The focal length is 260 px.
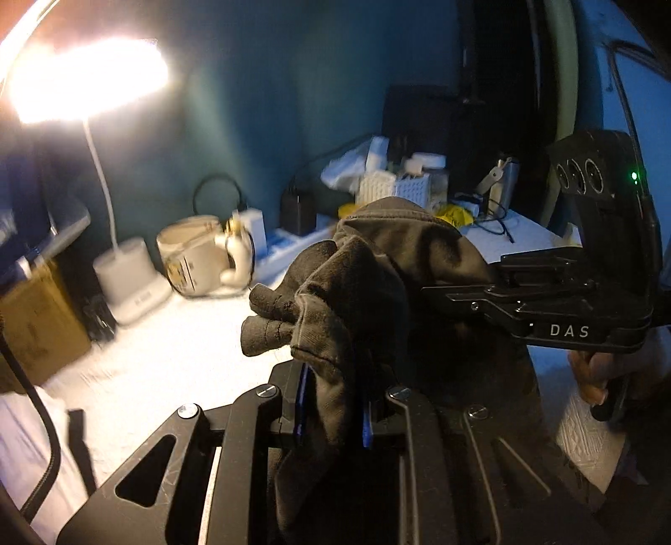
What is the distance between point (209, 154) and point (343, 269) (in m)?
0.29

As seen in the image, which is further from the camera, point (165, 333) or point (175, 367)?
point (165, 333)

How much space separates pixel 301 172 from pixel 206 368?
0.998ft

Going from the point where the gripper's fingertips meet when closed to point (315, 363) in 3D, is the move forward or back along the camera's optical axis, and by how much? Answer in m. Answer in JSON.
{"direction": "back", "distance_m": 0.046}

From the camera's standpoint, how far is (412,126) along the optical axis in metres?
0.46

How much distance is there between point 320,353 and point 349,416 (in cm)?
2.4

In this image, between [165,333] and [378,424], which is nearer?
[378,424]

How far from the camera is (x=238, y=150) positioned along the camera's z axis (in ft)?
0.96

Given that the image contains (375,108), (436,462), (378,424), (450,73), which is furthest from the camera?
(450,73)

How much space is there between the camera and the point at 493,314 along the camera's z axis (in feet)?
0.39

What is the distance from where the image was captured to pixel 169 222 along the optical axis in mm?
328

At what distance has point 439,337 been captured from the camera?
14.9 cm

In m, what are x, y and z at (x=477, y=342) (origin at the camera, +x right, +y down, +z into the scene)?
(0.096, 0.043, 0.148)

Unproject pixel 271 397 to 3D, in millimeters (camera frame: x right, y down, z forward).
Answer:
(-19, 38, 75)

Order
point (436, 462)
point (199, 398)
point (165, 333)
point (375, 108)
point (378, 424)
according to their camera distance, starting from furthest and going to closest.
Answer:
point (375, 108) > point (165, 333) > point (199, 398) > point (378, 424) > point (436, 462)

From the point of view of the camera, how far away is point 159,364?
22.3 cm

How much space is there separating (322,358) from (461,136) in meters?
0.72

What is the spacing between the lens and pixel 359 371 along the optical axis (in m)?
0.09

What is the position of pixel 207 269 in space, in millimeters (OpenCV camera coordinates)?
(-163, -11, 309)

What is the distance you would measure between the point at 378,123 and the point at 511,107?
629 mm

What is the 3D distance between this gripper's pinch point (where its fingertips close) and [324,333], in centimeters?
4.5

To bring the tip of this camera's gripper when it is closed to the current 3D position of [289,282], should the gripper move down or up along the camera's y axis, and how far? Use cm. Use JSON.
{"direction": "up", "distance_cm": 3.2}

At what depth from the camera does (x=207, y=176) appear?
0.31 metres

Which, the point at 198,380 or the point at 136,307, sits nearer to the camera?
the point at 198,380

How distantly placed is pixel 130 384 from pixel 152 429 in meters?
0.06

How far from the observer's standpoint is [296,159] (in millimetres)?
357

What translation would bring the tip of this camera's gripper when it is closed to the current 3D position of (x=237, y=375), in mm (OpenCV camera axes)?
(-91, 59, 93)
